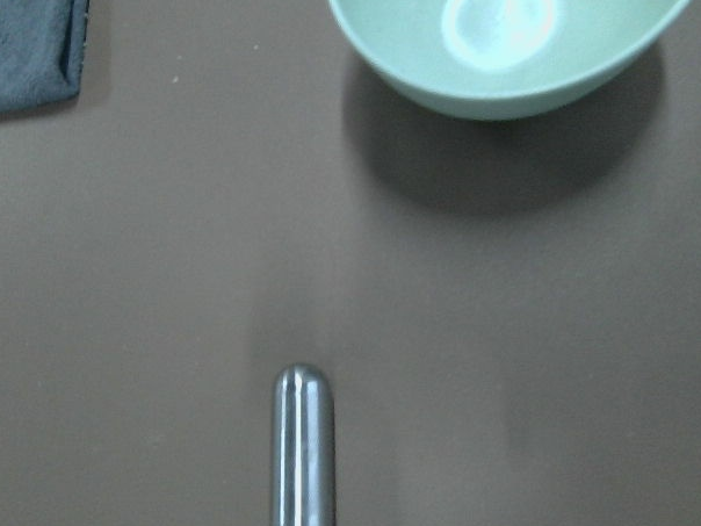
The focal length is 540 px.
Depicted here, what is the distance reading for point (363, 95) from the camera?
253mm

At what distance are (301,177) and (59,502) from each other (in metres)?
0.193

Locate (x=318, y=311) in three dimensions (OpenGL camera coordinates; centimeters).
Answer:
(-1.4, -2.2, -23.9)

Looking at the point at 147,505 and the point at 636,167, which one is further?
the point at 147,505

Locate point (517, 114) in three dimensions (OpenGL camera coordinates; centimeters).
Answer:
(5.9, 5.2, -19.0)

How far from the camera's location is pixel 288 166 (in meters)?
0.257

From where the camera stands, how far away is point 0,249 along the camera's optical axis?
0.291 meters

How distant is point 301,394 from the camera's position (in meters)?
0.216

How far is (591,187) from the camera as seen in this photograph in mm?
220

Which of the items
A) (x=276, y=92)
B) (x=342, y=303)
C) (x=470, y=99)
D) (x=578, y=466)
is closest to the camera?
(x=470, y=99)

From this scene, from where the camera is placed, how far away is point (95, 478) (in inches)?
9.87

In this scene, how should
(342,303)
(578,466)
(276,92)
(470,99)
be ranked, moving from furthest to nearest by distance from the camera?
(276,92)
(342,303)
(578,466)
(470,99)

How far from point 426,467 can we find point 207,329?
0.116 metres

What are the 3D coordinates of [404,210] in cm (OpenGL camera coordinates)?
(2.4, 2.3, -23.8)

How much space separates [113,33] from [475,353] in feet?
0.855

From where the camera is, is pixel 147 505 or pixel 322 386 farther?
pixel 147 505

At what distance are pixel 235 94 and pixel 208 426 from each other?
0.533 feet

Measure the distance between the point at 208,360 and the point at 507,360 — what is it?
0.133m

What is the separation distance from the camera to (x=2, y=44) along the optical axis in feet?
1.010

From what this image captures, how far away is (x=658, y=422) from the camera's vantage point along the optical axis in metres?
0.198

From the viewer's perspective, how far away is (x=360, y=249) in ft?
0.786

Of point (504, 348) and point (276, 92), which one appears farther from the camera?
point (276, 92)
